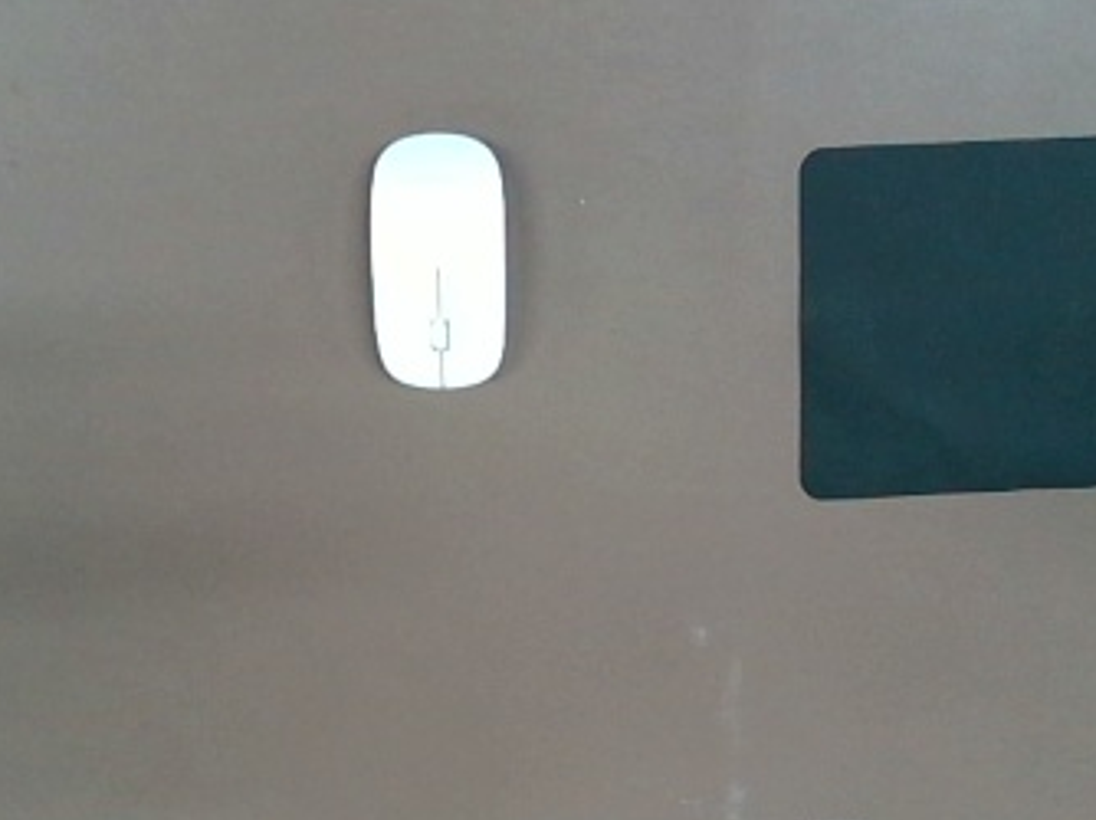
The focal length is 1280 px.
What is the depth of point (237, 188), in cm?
55.8
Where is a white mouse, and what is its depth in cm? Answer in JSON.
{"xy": [434, 218], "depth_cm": 55.3}
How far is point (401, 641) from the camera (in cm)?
60.7
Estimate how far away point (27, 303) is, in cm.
56.8
